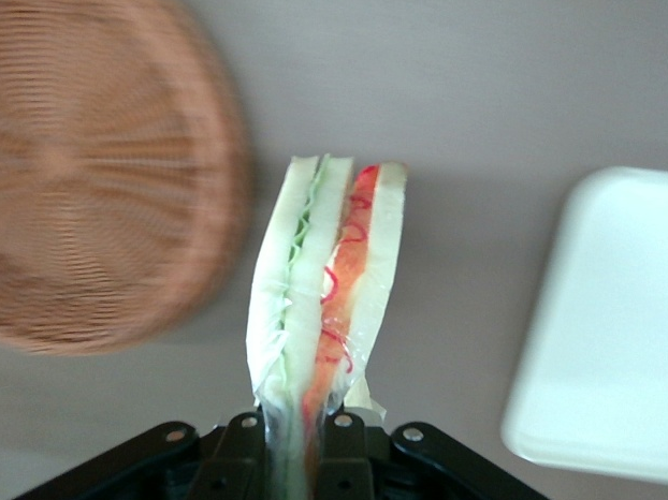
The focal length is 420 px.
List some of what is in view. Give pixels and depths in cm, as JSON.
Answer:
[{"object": "sandwich", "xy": [328, 282], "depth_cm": 13.2}]

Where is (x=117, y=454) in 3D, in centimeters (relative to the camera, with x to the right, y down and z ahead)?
(-5.3, 5.0, 10.1)

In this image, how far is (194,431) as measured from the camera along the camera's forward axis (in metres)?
0.113

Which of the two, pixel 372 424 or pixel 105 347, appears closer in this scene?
pixel 372 424

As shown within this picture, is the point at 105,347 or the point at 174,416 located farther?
the point at 174,416

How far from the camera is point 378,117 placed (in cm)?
29.9

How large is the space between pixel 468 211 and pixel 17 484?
551 millimetres

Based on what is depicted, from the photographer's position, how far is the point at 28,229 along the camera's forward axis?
343mm

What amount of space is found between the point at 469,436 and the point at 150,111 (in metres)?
0.386

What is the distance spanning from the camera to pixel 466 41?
278 millimetres

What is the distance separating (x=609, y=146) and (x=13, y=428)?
23.72 inches

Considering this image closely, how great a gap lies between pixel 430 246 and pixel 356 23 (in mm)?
169

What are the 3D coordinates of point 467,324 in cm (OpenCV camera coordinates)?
(11.2, 6.3, 34.7)

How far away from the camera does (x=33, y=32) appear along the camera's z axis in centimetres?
29.2

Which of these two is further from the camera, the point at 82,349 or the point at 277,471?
the point at 82,349

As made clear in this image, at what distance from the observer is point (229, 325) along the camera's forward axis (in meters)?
0.367

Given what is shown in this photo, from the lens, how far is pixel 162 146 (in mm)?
308

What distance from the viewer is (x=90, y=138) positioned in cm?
31.5
